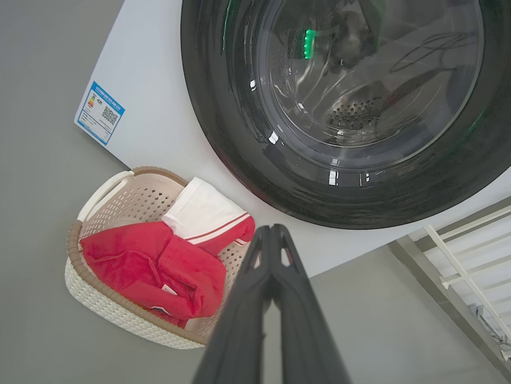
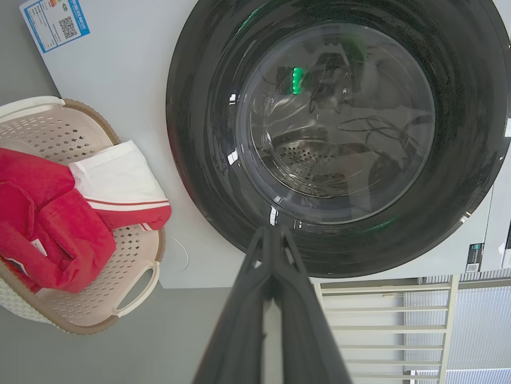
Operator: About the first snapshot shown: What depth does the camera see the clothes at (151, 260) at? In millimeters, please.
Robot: 426mm.
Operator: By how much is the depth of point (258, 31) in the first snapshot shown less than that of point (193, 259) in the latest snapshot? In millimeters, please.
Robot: 217mm.
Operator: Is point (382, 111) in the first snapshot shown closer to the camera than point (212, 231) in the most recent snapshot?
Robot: Yes.
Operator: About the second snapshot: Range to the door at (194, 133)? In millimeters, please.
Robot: 385mm.
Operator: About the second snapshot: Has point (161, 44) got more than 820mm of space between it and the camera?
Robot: No.
